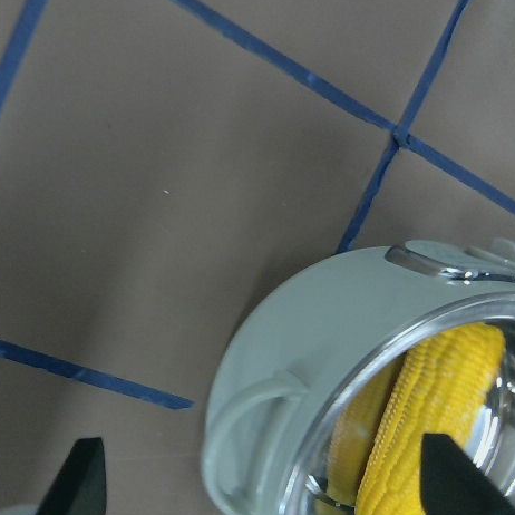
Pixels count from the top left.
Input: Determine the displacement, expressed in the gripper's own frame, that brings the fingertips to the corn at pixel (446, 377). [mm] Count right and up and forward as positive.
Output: [127, -29, 151]
